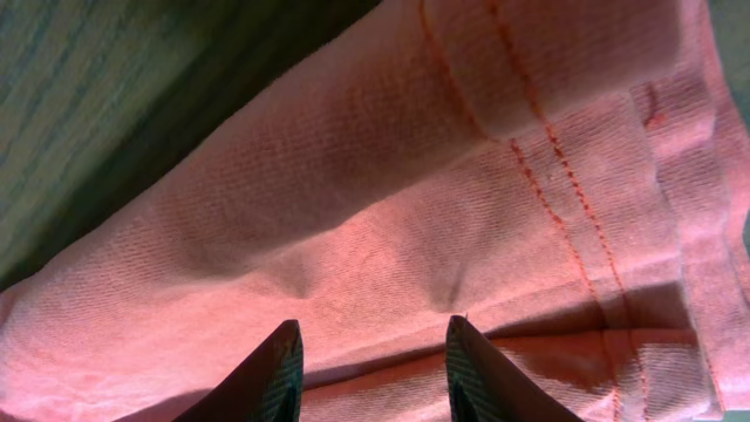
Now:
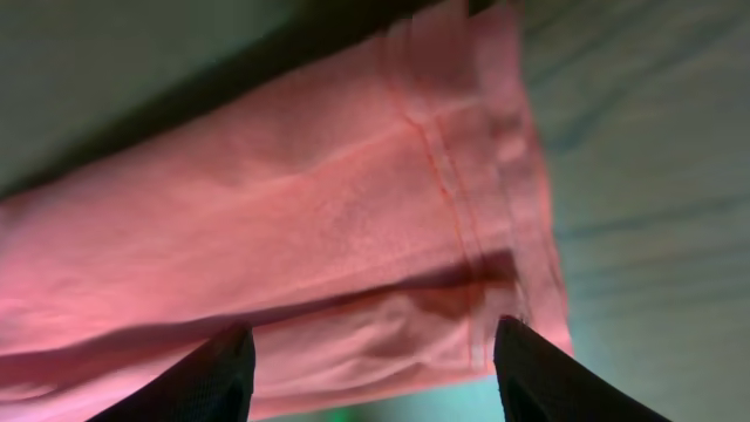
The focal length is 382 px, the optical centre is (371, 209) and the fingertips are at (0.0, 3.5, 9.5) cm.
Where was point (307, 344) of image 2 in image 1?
[383, 411]
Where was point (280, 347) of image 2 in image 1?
[348, 417]
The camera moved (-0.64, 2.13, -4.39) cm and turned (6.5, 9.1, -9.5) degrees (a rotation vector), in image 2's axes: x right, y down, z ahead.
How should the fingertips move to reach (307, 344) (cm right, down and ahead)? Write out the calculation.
Match in image 1: (383, 411)
Lens distortion: small
With the camera's turn undone = (383, 411) rotated by (-6.5, -9.1, 9.5) degrees = (280, 468)
Disparity in y = 468 - 344 = 124 px
Pixels from centre = 468 - 209 = 259 px
Depth = (focal length · move down - pixels from centre · move ahead) / disparity = (382 · 2.13 - 259 · (-4.39)) / 124 = (813.66 - (-1137.01)) / 124 = 1950.67 / 124 = 15.7 cm
Right of the camera = (x - centre x) · depth / focal length = (307 - 371) · 15.7 / 382 = -2.6 cm
Down from the camera = (y - centre y) · depth / focal length = (344 - 209) · 15.7 / 382 = 5.5 cm
Offset = (right, down, depth) - fingertips = (-2.6, 5.5, 15.7) - (0.0, 3.5, 9.5) = (-2.6, 2.0, 6.2) cm
Between the fingers? no
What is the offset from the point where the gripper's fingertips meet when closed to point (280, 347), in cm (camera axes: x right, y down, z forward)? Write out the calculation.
Match in image 1: (348, 417)
Lens distortion: small
With the camera's turn undone = (348, 417) rotated by (-6.5, -9.1, 9.5) degrees = (240, 472)
Disparity in y = 472 - 347 = 125 px
Pixels from centre = 472 - 209 = 263 px
Depth = (focal length · move down - pixels from centre · move ahead) / disparity = (382 · 2.13 - 263 · (-4.39)) / 125 = (813.66 - (-1154.57)) / 125 = 1968.23 / 125 = 15.7 cm
Right of the camera = (x - centre x) · depth / focal length = (280 - 371) · 15.7 / 382 = -3.7 cm
Down from the camera = (y - centre y) · depth / focal length = (347 - 209) · 15.7 / 382 = 5.7 cm
Offset = (right, down, depth) - fingertips = (-3.7, 5.7, 15.7) - (0.0, 3.5, 9.5) = (-3.7, 2.2, 6.2) cm
Between the fingers? no
